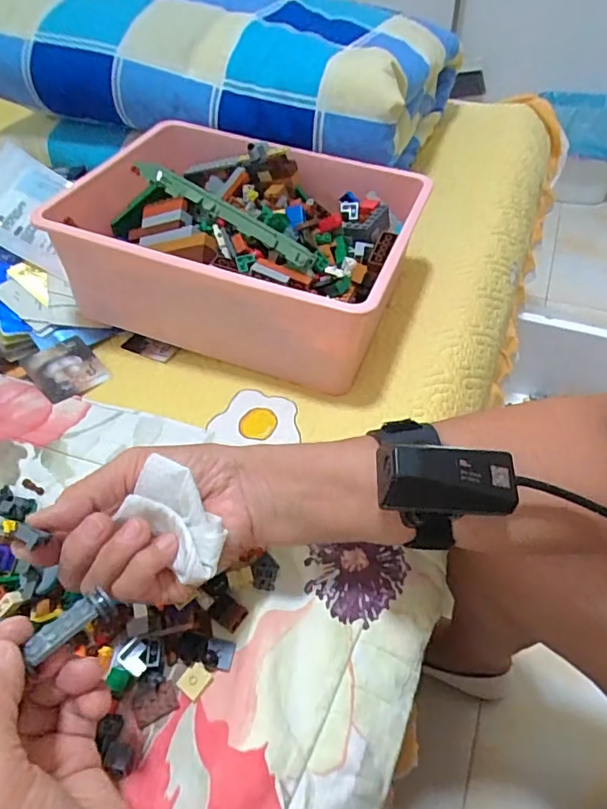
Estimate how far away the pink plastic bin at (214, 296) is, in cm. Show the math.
Endpoints: (35, 213), (379, 324)
True size: about 36.2 cm
Size in pixels = sqrt((379 - 35)^2 + (324 - 213)^2) = 361 px
Focal length: about 540 px
Depth = focal length * true size / size in pixels = 540 * 36.2 / 361 = 54.1 cm
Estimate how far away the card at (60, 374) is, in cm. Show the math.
Endpoints: (34, 385), (92, 350)
True size: about 6.3 cm
Size in pixels = sqrt((92 - 34)^2 + (385 - 350)^2) = 68 px
Depth = focal length * true size / size in pixels = 540 * 6.3 / 68 = 50.0 cm
